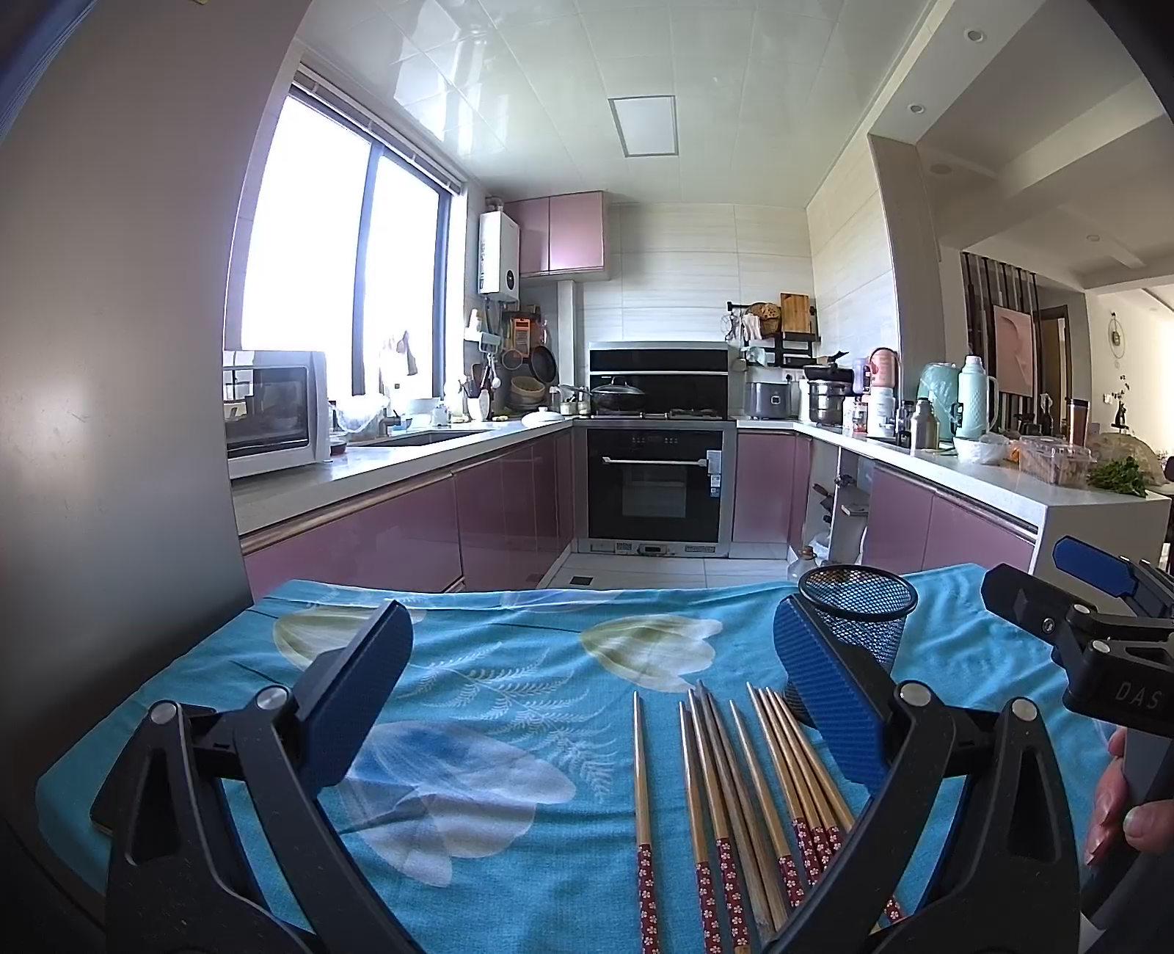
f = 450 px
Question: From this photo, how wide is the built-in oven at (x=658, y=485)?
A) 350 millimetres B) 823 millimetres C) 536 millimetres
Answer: B

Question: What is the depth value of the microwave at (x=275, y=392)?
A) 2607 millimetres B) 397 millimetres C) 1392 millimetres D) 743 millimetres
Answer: D

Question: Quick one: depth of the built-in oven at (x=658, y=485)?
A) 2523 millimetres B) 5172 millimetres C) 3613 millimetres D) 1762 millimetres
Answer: A

